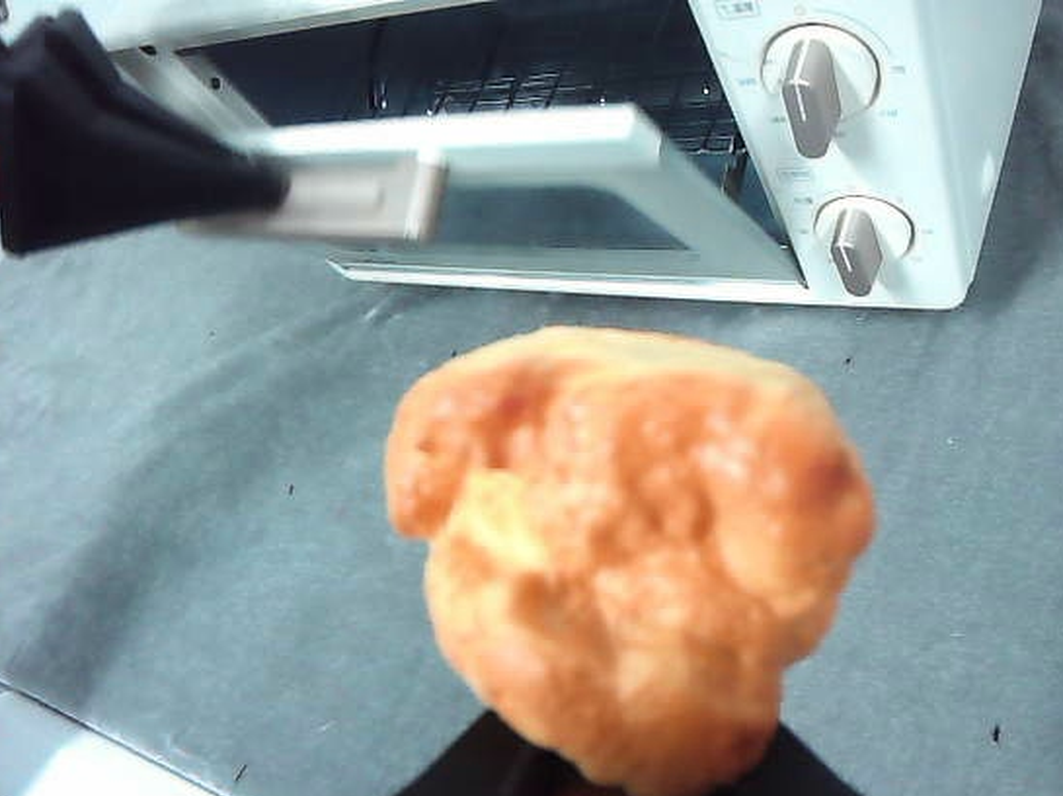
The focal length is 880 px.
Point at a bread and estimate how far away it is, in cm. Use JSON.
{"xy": [627, 549], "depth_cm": 8.0}
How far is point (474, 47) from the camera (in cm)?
50.8
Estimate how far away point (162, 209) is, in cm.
30.9
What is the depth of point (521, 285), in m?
0.48
